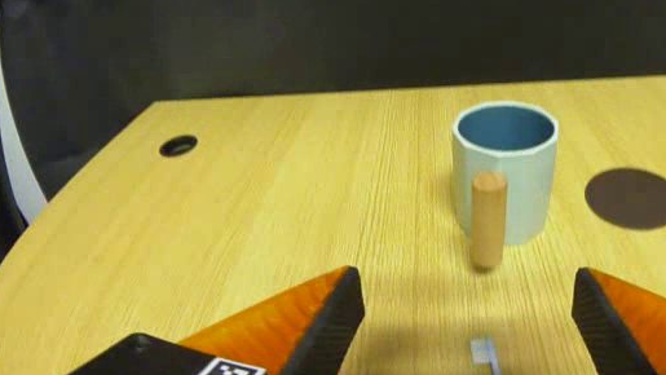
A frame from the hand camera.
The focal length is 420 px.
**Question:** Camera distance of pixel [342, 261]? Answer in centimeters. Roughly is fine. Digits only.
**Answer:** 35

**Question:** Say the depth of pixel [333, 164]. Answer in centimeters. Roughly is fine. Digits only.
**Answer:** 47

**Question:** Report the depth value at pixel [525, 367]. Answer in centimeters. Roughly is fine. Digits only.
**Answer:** 23

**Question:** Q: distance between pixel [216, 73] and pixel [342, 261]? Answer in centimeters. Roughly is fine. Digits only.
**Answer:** 40

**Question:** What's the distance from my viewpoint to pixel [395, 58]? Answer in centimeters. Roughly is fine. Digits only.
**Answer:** 51

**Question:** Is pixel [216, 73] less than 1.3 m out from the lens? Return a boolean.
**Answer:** true

